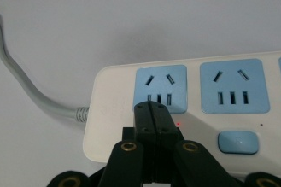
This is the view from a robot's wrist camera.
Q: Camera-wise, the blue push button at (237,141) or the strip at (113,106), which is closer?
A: the blue push button
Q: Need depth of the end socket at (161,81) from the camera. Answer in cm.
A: 12.1 cm
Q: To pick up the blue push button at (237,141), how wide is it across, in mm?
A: 12 mm
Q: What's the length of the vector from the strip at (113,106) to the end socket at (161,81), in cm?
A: 3.6 cm
